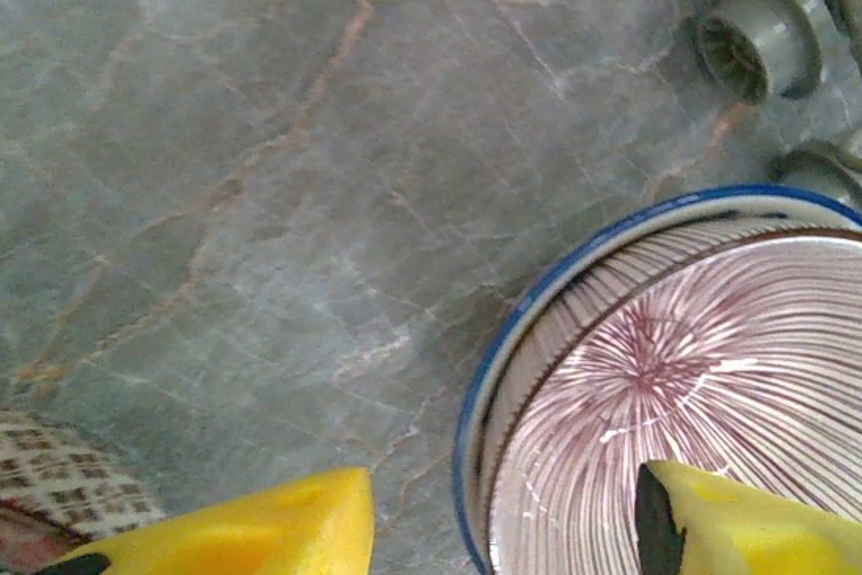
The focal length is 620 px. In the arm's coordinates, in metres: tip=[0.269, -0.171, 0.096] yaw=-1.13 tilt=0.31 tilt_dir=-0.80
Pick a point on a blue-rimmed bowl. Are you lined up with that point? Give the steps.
Blue-rimmed bowl: at (479, 421)
Going straight down, the gripper lands at: (414, 291)
Gap right in the image ≈ 0.004 m
Gap up in the image ≈ -0.008 m
Image right, in the arm's axes = (cos(yaw), sin(yaw)) = (cos(-1.13), sin(-1.13)) = (0.427, -0.904)
Image up, in the arm's axes = (-sin(yaw), cos(yaw)) = (0.904, 0.427)
Move = gap right · image right + gap up · image up = 0.004 · (0.427, -0.904) + (-0.008) · (0.904, 0.427) = (-0.006, -0.007) m
Target = tip + move = (0.269, -0.171) + (-0.006, -0.007) = (0.263, -0.178) m
Distance to move = √((-0.006)² + (-0.007)²) = 0.009 m
Lined up (within 0.02 m)? 0.009 < 0.02, so yes
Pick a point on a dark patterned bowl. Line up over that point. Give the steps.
Dark patterned bowl: at (55, 476)
Going straight down, the gripper lands at: (414, 291)
Gap right in the image ≈ -0.074 m
Gap up in the image ≈ -0.008 m
Image right, in the arm's axes = (cos(yaw), sin(yaw)) = (cos(-1.13), sin(-1.13)) = (0.427, -0.904)
Image up, in the arm's axes = (-sin(yaw), cos(yaw)) = (0.904, 0.427)
Move = gap right · image right + gap up · image up = -0.074 · (0.427, -0.904) + (-0.008) · (0.904, 0.427) = (-0.039, 0.063) m
Target = tip + move = (0.269, -0.171) + (-0.039, 0.063) = (0.230, -0.108) m
Distance to move = √((-0.039)² + 0.063²) = 0.074 m
Already lined up (within 0.02 m)? 0.074 ≥ 0.02, so no
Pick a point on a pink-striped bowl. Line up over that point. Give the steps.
Pink-striped bowl: at (738, 390)
Going straight down, the gripper lands at: (414, 291)
Gap right in the image ≈ 0.086 m
Gap up in the image ≈ -0.029 m
Image right, in the arm's axes = (cos(yaw), sin(yaw)) = (cos(-1.13), sin(-1.13)) = (0.427, -0.904)
Image up, in the arm's axes = (-sin(yaw), cos(yaw)) = (0.904, 0.427)
Move = gap right · image right + gap up · image up = 0.086 · (0.427, -0.904) + (-0.029) · (0.904, 0.427) = (0.011, -0.090) m
Target = tip + move = (0.269, -0.171) + (0.011, -0.090) = (0.280, -0.261) m
Distance to move = √(0.011² + (-0.090)²) = 0.091 m
Already lined up (within 0.02 m)? 0.091 ≥ 0.02, so no
